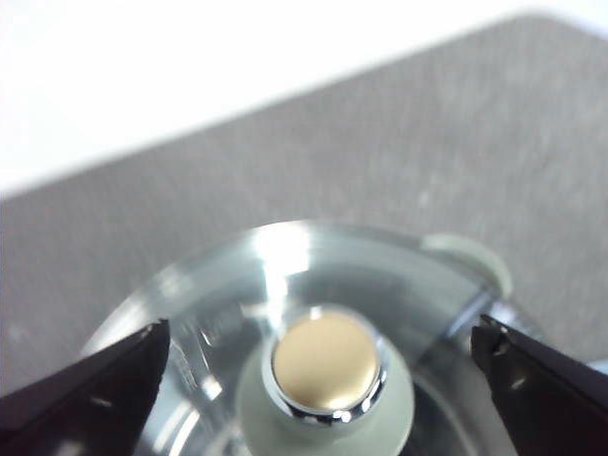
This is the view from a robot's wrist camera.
Tell me the sideways offset of the lid near <242, 293> relative to the end effector. Give it in cm. Roughly is fine. Say it as you would aloud.
Answer: left: five centimetres
How far must the end effector move forward until its tips are level with the lid near <242, 293>? Give it in cm. Roughly is fine. Say it as you would aloud.
Answer: twelve centimetres
